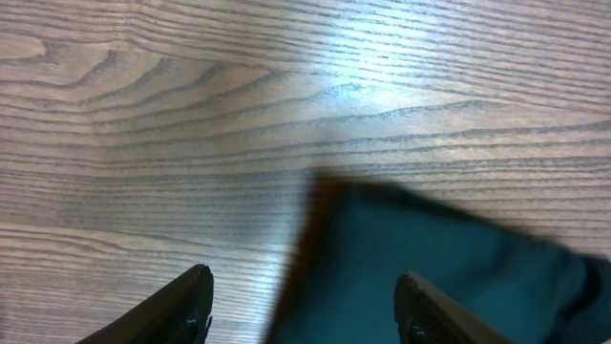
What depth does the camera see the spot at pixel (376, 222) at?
22.1cm
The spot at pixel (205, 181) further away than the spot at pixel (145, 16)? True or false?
True
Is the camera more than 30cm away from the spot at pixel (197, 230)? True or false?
False
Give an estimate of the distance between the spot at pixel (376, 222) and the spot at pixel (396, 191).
2.6cm
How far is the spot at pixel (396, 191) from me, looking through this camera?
21.5cm
